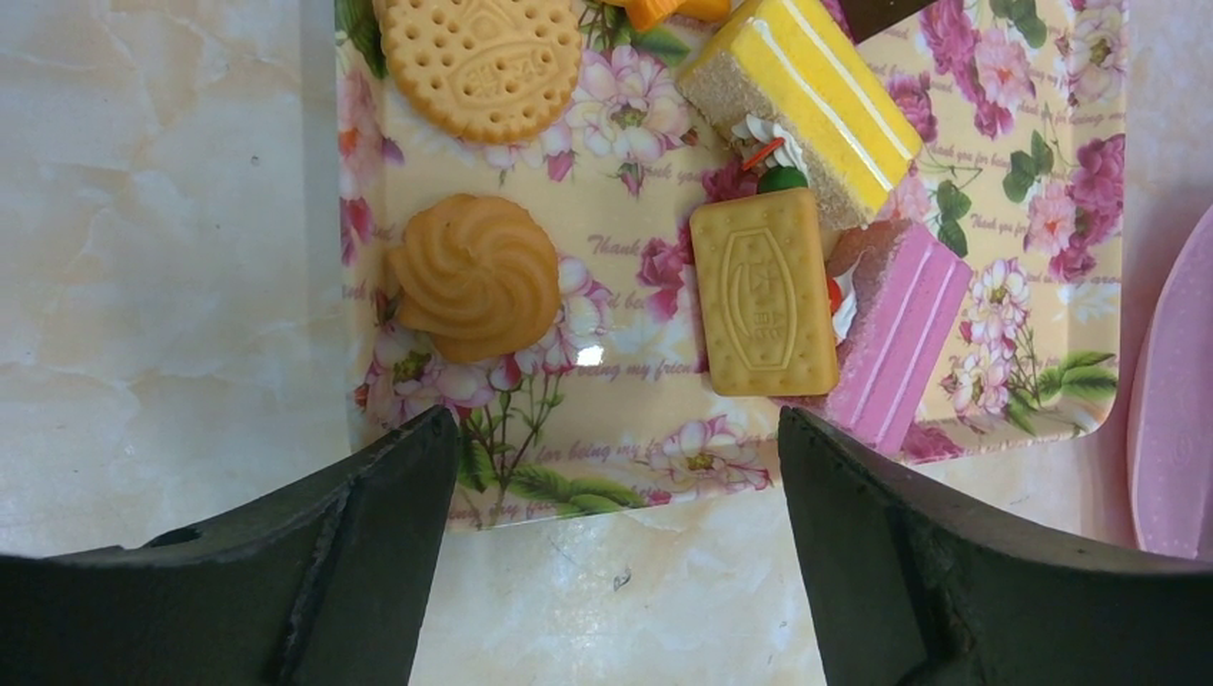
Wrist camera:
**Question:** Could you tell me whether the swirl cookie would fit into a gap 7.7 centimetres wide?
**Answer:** yes

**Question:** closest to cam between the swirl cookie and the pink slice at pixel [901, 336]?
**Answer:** the swirl cookie

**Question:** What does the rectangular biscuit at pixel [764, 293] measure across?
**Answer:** 3.5 centimetres

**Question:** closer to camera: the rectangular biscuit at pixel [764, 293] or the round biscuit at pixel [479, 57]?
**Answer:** the round biscuit

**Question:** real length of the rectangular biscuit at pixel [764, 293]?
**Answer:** 5.6 centimetres

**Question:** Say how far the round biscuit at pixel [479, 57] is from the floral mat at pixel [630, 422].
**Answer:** 10.3 centimetres

